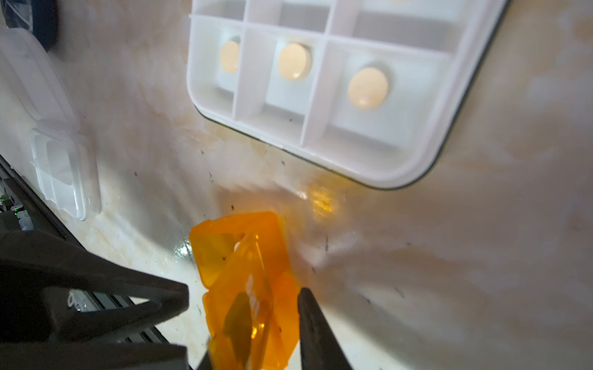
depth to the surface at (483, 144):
7.2 centimeters
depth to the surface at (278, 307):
10.1 centimeters
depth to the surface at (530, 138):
6.8 centimeters
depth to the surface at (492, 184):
7.4 centimeters
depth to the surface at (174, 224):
15.2 centimeters
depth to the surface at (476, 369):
8.9 centimeters
